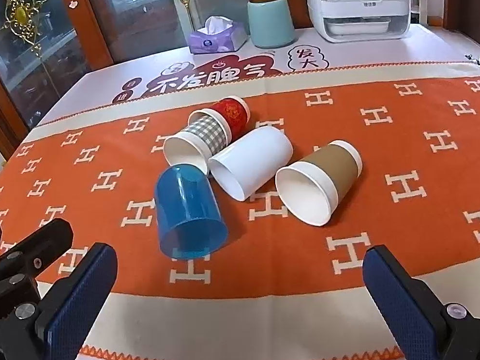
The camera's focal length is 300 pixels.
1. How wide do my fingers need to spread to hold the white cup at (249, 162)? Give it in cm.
~6.0 centimeters
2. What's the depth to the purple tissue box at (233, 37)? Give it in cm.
~70.9 centimeters
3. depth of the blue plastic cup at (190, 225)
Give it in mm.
~285 millimeters
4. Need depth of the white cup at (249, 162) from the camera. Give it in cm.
~33.8 centimeters
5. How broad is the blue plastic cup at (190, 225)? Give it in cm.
~6.5 centimeters
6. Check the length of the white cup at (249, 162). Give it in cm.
~10.2 centimeters
